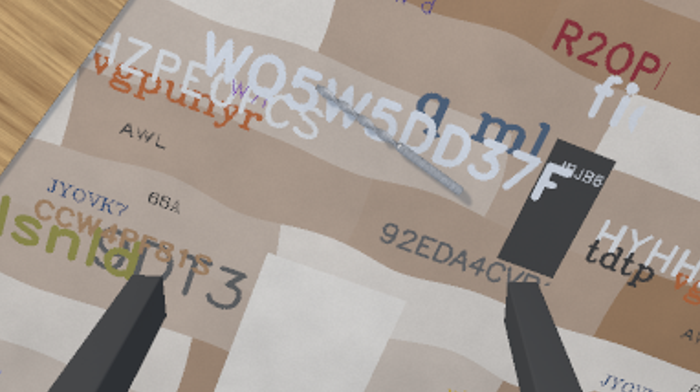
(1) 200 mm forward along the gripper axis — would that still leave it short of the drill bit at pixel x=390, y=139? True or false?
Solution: false
